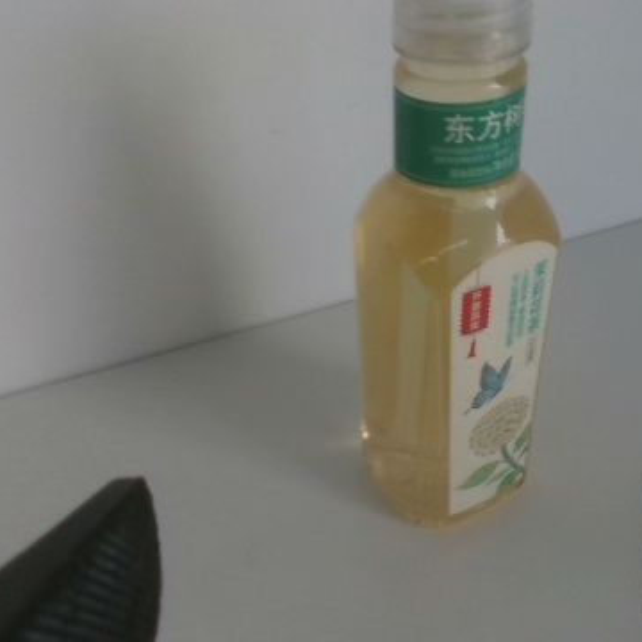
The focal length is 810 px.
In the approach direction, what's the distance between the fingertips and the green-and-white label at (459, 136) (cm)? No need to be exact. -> 14 cm
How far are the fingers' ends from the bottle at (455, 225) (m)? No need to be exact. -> 0.15 m
